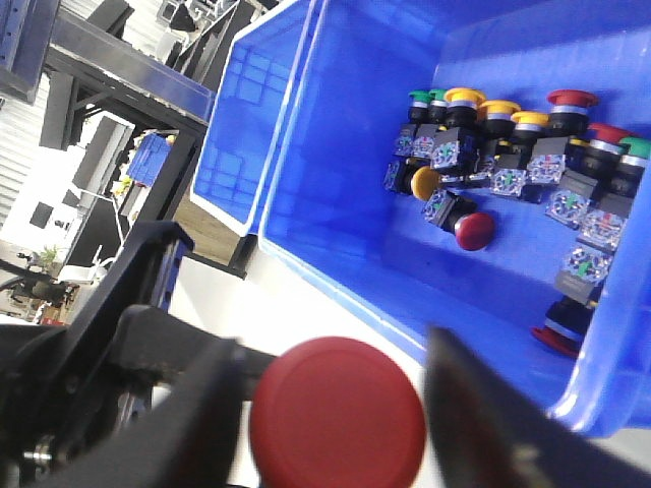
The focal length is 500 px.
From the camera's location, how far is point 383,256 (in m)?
0.612

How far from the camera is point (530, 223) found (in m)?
0.437

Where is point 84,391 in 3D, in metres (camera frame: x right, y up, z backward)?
(-0.076, -0.051, -0.162)

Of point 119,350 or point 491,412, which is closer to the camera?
point 491,412

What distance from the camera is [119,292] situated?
0.185 m

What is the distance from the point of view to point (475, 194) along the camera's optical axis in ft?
1.650

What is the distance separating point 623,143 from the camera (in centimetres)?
35.0

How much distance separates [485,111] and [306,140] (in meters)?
0.193

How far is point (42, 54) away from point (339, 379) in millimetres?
890

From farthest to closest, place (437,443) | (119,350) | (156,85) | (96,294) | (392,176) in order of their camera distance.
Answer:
(156,85) > (392,176) > (96,294) > (119,350) > (437,443)

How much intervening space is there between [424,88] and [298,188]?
0.201 meters

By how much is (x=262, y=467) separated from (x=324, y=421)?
0.049 feet

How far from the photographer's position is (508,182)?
436mm

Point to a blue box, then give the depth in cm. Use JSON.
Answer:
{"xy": [336, 153], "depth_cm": 58.0}

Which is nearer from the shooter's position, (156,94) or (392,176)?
(392,176)

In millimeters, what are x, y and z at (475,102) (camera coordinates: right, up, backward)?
(146, 124, -478)

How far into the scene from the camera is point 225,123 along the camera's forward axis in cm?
95.3

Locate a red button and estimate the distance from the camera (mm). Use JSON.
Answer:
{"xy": [338, 412], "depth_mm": 106}

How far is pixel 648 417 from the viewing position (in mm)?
214
